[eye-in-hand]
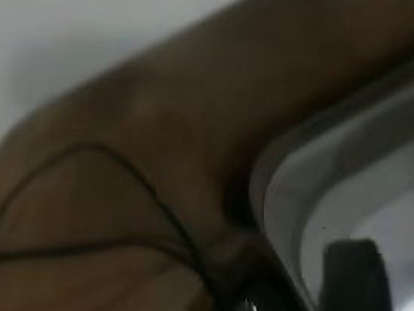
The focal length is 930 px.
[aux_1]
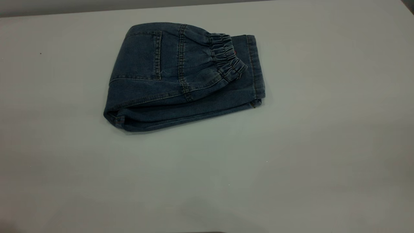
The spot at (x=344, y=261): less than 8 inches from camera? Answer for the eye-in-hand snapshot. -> yes
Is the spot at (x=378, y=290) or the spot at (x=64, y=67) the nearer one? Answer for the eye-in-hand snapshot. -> spot at (x=378, y=290)
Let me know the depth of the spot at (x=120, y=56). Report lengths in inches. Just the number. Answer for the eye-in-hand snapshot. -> 13.1
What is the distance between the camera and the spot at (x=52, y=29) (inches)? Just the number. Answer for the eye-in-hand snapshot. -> 12.9
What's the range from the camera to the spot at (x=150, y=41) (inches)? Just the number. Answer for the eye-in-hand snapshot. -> 13.1
